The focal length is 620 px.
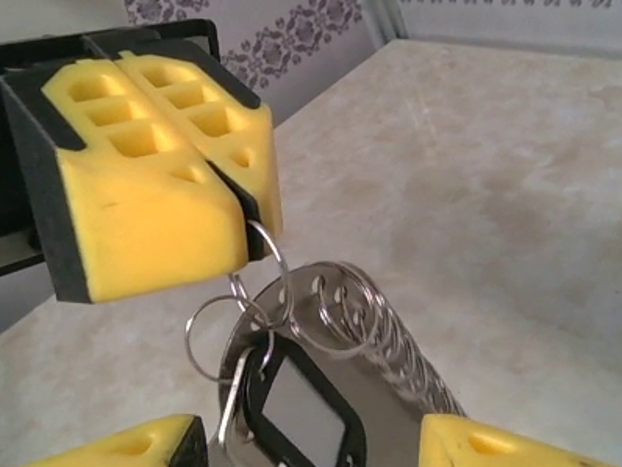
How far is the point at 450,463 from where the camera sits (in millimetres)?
76

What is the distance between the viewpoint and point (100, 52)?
153 millimetres

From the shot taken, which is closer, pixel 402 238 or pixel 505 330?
pixel 505 330

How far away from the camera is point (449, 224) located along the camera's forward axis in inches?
20.81

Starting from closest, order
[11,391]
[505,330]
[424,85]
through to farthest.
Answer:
[505,330] → [11,391] → [424,85]

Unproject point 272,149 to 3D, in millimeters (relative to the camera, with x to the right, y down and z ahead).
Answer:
(-8, -19, 136)

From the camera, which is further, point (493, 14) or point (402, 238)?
point (493, 14)

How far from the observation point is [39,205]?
0.465 feet

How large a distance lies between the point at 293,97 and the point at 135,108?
2.461ft

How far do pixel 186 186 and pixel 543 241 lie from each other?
408 millimetres

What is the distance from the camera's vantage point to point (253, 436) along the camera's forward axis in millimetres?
126

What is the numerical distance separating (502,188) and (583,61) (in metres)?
0.208

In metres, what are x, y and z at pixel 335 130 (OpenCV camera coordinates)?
(0.029, -0.124, 0.738)

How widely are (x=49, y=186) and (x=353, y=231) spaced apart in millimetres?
454

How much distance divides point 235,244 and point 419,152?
0.533m

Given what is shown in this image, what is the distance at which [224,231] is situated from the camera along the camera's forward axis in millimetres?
119

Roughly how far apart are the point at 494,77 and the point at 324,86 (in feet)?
0.922

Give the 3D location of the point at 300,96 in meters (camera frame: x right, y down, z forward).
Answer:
(-0.014, -0.197, 0.873)

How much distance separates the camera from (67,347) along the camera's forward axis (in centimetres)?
61.3

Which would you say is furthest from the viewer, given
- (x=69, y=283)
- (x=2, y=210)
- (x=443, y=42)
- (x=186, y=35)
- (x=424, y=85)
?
(x=443, y=42)

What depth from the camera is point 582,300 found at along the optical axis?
0.418 m

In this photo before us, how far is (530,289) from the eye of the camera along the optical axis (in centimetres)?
44.2
